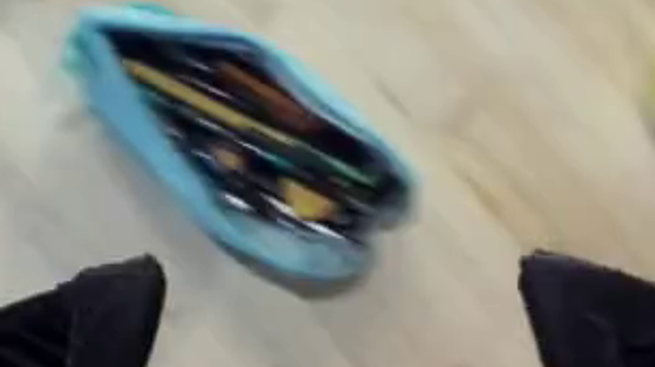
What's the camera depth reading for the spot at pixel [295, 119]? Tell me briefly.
Maybe 19.6 in.
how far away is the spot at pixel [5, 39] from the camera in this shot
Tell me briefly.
Its depth is about 21.2 in.
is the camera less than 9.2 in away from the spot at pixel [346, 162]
no
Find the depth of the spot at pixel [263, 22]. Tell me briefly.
Maybe 21.7 in.
